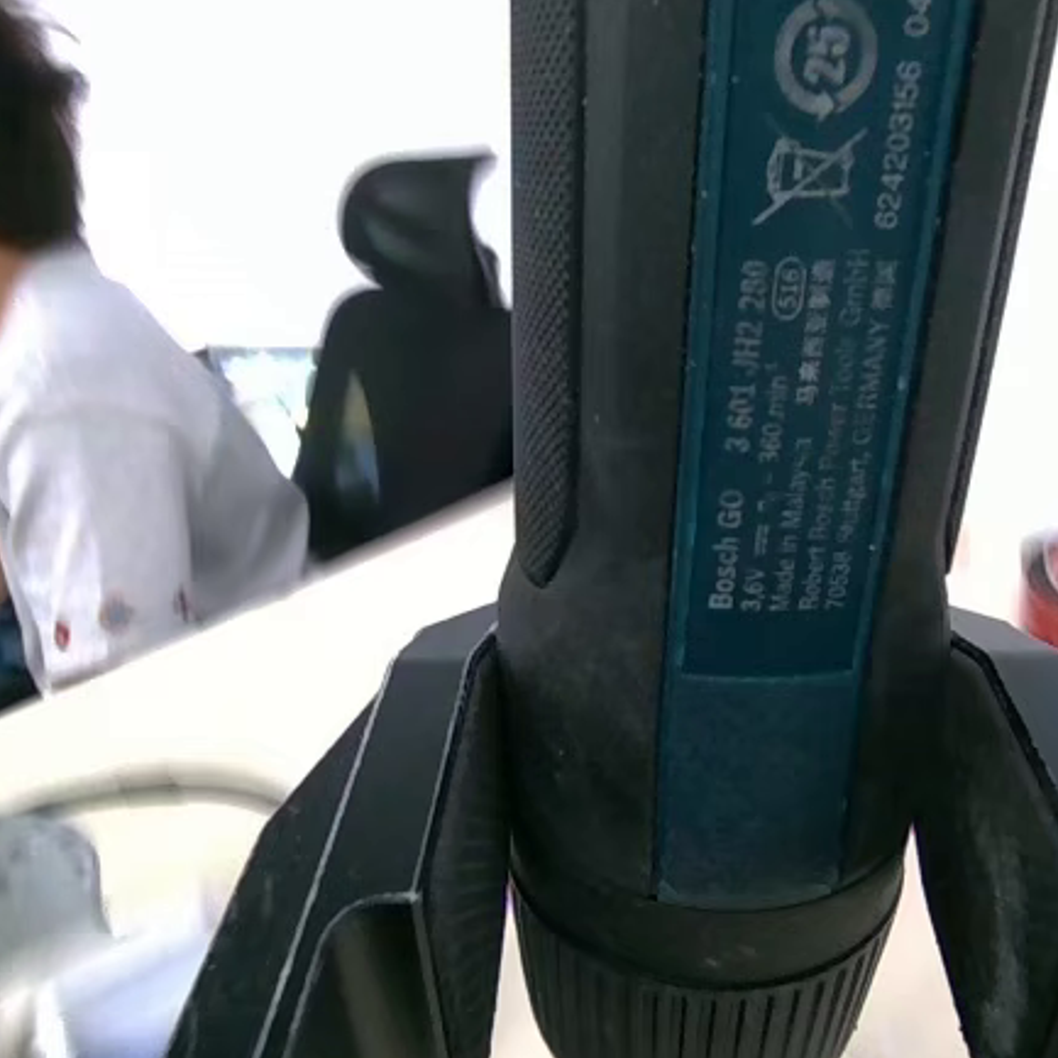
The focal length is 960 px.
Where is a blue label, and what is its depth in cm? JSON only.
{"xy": [829, 103], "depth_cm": 5.7}
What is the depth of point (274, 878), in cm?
6.2
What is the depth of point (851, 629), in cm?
7.0
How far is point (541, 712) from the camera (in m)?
0.076
